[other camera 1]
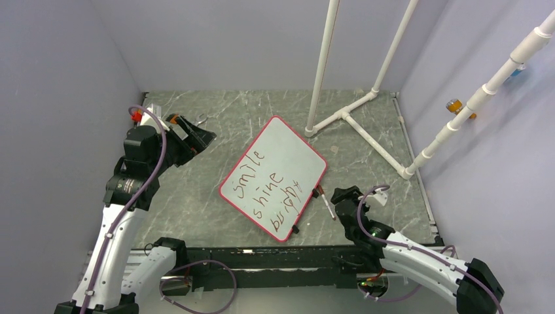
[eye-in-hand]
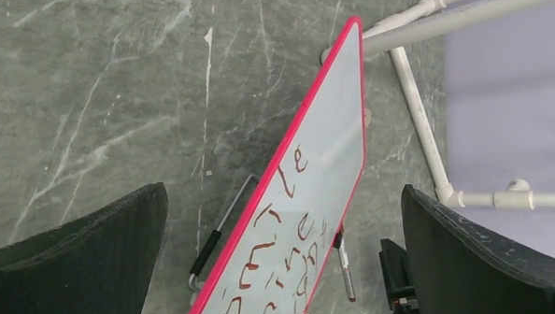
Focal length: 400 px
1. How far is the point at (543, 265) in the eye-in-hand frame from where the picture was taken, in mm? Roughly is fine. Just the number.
75
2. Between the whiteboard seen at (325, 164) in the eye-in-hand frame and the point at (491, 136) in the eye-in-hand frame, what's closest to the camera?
whiteboard seen at (325, 164) in the eye-in-hand frame
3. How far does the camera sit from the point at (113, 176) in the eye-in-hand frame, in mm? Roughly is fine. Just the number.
403
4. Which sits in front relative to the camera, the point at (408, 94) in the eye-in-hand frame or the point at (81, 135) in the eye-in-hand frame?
point at (81, 135) in the eye-in-hand frame
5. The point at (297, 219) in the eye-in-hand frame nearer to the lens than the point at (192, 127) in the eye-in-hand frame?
Yes
